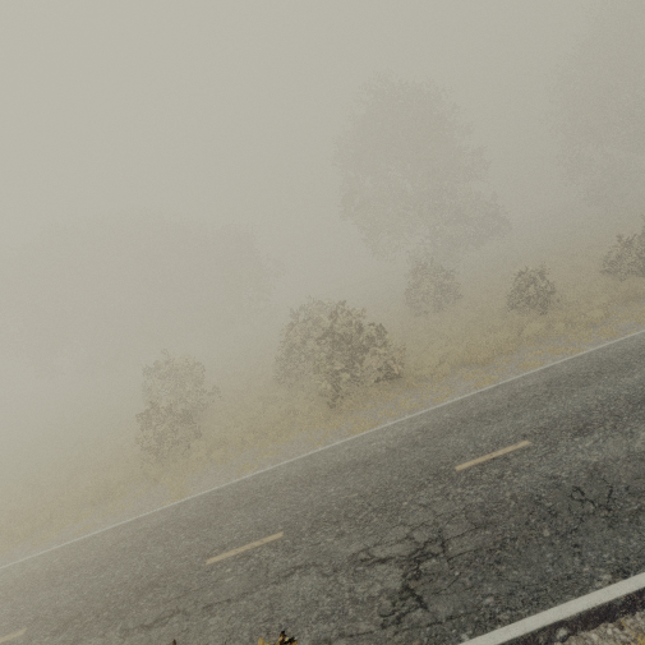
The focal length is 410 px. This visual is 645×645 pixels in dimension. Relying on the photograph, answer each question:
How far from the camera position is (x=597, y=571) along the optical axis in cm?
609

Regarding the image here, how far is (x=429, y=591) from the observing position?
6.72m

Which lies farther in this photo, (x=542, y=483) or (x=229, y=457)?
(x=229, y=457)

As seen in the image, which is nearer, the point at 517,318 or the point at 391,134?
the point at 517,318

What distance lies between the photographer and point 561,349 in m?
13.8

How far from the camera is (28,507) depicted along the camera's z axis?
16.1 m

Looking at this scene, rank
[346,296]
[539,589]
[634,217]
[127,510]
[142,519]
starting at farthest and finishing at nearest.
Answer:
[346,296] → [634,217] → [127,510] → [142,519] → [539,589]

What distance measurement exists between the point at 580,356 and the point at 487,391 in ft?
10.2

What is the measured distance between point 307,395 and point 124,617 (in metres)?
10.9

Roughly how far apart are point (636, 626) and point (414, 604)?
9.41 feet

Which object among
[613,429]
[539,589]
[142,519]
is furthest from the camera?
[142,519]

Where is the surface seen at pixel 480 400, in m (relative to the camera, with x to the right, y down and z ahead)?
(4.67, 2.26, 12.18)

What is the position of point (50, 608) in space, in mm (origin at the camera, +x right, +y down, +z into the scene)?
(-6153, 6428, 9793)

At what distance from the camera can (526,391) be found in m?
11.7

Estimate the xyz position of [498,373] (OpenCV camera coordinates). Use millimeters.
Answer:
(6016, 1698, 14033)

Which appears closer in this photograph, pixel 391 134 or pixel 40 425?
pixel 391 134

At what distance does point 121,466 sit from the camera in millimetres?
17843

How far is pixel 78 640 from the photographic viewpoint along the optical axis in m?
8.47
